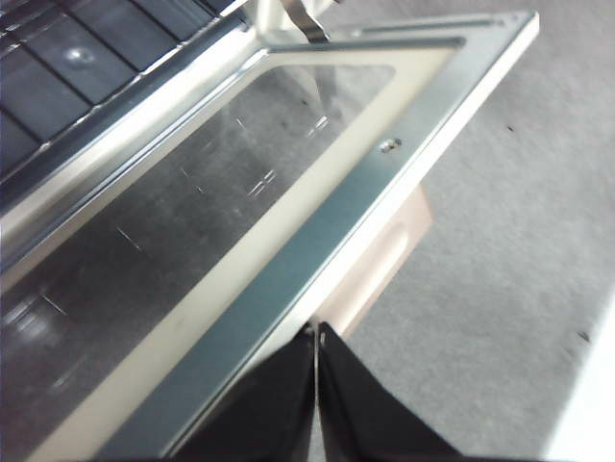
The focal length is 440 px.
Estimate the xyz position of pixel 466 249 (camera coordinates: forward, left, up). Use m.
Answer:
(0.295, -0.102, -0.012)

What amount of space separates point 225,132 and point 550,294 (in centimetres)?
23.9

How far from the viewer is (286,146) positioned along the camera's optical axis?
26.1 cm

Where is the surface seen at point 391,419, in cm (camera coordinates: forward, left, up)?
(7.5, -1.3, -3.2)

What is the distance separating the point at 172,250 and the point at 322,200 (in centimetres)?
14.1

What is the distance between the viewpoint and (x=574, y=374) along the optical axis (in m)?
0.284

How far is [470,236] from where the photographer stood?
0.299 metres

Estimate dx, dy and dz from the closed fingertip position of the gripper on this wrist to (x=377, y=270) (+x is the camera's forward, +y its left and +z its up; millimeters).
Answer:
(37, -22, 15)

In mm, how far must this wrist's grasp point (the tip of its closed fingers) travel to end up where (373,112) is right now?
78

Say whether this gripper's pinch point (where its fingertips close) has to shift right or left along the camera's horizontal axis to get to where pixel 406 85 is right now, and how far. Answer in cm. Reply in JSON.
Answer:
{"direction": "right", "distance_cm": 3.1}

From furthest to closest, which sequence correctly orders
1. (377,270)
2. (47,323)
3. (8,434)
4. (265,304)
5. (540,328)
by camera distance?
(540,328)
(47,323)
(8,434)
(377,270)
(265,304)

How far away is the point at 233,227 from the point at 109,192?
6.7 centimetres

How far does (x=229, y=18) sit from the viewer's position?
0.815 ft

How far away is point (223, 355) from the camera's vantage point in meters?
0.101

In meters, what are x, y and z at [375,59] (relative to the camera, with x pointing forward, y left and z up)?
(0.182, -0.025, 0.072)

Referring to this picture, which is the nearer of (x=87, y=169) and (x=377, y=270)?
(x=377, y=270)

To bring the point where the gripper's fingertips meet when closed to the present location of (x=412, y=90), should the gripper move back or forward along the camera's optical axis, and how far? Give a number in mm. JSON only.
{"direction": "forward", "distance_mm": 23}

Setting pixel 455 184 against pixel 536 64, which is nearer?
pixel 455 184

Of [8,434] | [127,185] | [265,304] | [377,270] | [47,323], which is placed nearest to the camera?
[265,304]

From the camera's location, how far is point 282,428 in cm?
7.4

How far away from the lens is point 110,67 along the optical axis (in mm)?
221

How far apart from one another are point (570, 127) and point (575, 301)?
0.462ft

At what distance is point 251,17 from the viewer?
0.830 feet

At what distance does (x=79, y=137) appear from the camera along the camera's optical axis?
215 millimetres

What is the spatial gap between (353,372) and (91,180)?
189 mm

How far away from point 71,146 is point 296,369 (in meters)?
0.181

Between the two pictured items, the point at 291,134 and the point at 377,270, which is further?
the point at 291,134
